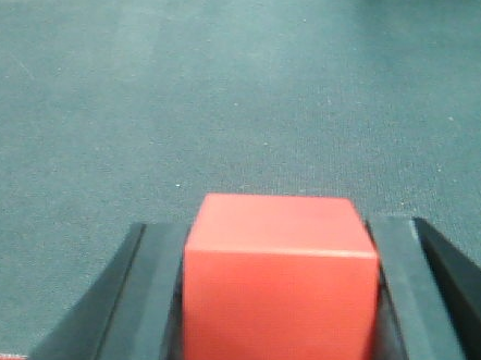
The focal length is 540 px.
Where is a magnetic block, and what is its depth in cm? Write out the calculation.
Location: (282, 270)
Endpoints: (184, 292), (377, 292)
Span in pixels = 377 − 184 = 193 px
Physical span ≈ 3.2 cm
Depth = focal length × physical span / span in pixels = 540 × 3.2 / 193 = 9.0 cm
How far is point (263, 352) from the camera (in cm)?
9.3
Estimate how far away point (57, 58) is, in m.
0.57
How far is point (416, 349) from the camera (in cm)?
7.4
